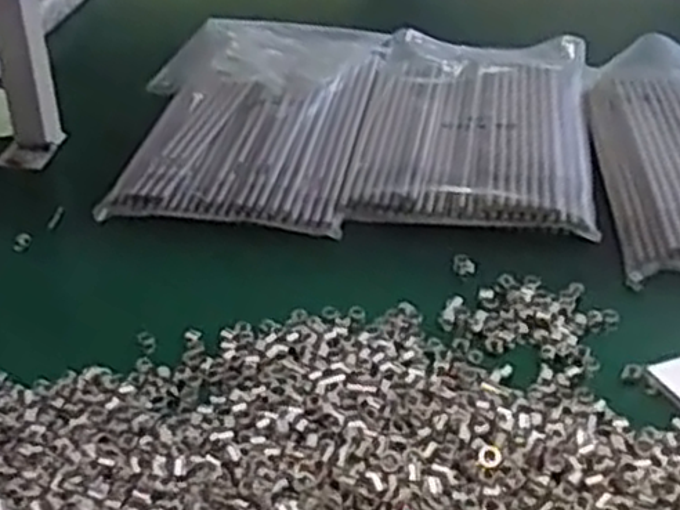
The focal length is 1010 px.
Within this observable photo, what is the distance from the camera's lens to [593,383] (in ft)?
1.98

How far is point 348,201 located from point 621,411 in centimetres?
27.9

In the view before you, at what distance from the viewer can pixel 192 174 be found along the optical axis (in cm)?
79.8

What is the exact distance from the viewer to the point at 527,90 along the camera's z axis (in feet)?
2.98

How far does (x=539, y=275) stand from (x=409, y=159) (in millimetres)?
169

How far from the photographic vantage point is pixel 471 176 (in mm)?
790

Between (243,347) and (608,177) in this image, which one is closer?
(243,347)

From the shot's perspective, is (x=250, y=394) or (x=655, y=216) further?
(x=655, y=216)

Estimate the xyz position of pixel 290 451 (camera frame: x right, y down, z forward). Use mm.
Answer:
(-27, 106, 553)

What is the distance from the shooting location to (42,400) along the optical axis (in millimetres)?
588

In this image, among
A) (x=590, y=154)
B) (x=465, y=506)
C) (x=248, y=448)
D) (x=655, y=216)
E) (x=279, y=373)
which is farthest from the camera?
(x=590, y=154)

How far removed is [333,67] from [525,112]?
0.639 feet

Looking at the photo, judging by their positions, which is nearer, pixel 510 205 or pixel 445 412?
pixel 445 412

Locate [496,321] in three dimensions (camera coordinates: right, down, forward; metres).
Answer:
(0.100, 0.042, 0.651)

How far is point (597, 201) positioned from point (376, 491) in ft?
1.14

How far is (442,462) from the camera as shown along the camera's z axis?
20.57 inches

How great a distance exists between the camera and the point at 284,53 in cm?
97.3

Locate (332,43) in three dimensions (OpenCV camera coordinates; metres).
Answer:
(-0.008, -0.214, 1.015)

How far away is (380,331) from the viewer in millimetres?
645

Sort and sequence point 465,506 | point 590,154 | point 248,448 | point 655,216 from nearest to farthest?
1. point 465,506
2. point 248,448
3. point 655,216
4. point 590,154

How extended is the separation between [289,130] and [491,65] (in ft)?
0.73

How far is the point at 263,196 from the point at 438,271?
0.16 m
